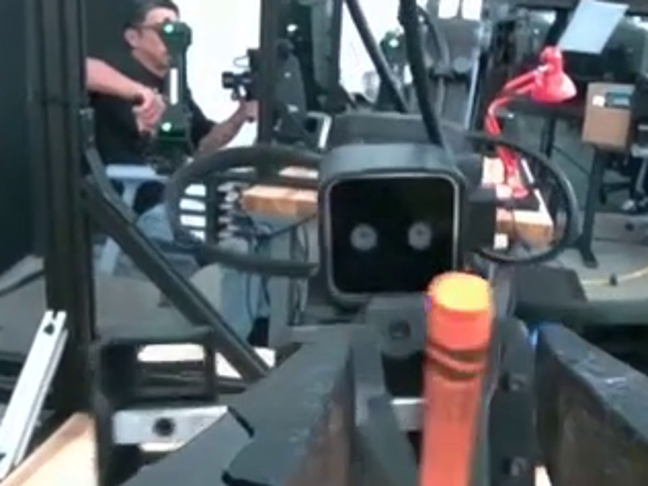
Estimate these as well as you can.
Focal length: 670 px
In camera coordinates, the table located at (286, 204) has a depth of 1696 mm.
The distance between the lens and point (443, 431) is 109 mm.
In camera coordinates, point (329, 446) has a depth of 79 mm.
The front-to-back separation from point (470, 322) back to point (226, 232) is 1799 mm.
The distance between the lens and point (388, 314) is 208 mm.
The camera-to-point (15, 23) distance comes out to 3153 mm.
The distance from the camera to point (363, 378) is 174 mm.
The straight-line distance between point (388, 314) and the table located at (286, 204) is 1497 mm.
